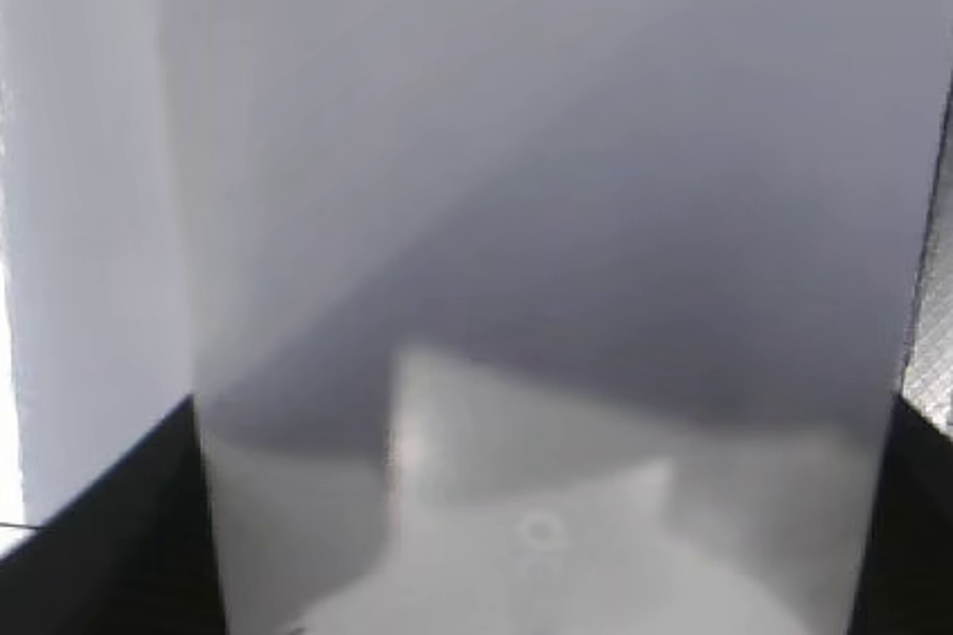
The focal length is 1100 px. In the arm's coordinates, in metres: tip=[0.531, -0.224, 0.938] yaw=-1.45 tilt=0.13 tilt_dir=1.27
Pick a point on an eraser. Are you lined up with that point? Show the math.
Eraser: pixel (544, 230)
Spot straight below the gripper: (537, 440)
Offset right in the image ~ 0.002 m
Offset up in the image ~ 0.029 m
Image right, in the arm's axes = (cos(yaw), sin(yaw)) = (cos(-1.45), sin(-1.45)) = (0.121, -0.993)
Image up, in the arm's axes = (-sin(yaw), cos(yaw)) = (0.993, 0.121)
Move = offset right * image right + offset up * image up = 0.002 * (0.121, -0.993) + 0.029 * (0.993, 0.121) = (0.029, 0.002) m
Target = tip + move = (0.531, -0.224) + (0.029, 0.002) = (0.560, -0.222) m
Distance to move = sqrt(0.029**2 + 0.002**2) = 0.029 m
Lined up (within 0.02 m)? 0.029 >= 0.02, so no
